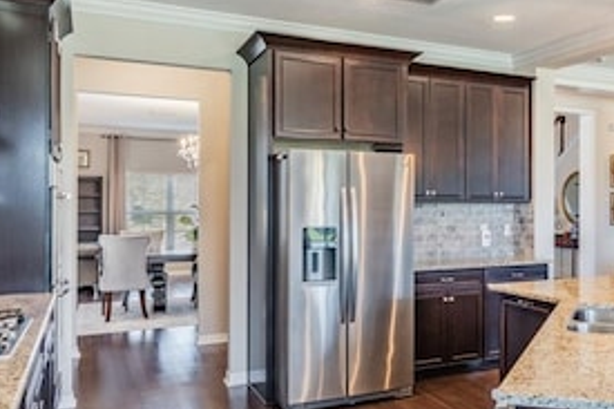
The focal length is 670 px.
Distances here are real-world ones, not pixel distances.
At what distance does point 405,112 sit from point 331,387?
2.09 metres

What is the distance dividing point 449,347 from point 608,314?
2.35 metres

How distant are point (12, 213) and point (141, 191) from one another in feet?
27.6

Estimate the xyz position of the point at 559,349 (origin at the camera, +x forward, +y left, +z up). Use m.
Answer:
(2.06, -0.81, -0.47)

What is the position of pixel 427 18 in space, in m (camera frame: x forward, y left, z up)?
(4.82, -0.88, 1.34)

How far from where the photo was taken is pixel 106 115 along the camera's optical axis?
33.0 ft

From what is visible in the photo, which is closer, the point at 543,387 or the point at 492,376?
the point at 543,387

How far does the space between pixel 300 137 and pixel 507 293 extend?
1.86 metres

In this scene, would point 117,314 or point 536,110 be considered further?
point 117,314

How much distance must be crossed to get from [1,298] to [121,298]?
7.03m

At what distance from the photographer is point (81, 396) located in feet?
17.0

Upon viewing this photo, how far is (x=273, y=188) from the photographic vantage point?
4.74 m

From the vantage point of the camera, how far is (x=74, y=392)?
5220 millimetres

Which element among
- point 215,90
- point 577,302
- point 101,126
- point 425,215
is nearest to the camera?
point 577,302

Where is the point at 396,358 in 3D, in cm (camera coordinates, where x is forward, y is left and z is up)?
(469, -64, -109)

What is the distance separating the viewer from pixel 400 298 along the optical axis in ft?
15.5

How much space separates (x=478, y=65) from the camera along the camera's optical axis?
5821 mm

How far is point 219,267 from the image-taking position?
7.08 m

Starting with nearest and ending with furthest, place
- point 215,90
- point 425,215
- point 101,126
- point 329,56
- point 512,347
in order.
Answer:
point 512,347 < point 329,56 < point 425,215 < point 215,90 < point 101,126

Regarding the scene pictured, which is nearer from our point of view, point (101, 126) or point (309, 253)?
point (309, 253)

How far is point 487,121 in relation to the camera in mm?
5640

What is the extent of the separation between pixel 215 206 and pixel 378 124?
2504mm

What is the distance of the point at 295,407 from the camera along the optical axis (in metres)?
4.45
